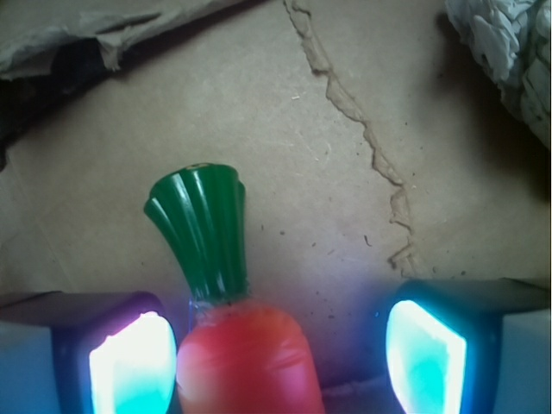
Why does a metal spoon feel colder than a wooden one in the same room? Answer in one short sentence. Metal conducts heat away from your hand faster than wood does.
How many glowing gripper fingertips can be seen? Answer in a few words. Two glowing fingertips
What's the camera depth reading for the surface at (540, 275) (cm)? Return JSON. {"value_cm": 6.4}
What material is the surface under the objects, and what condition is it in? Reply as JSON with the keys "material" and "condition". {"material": "cardboard", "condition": "torn"}
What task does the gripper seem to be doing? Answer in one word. Grasping
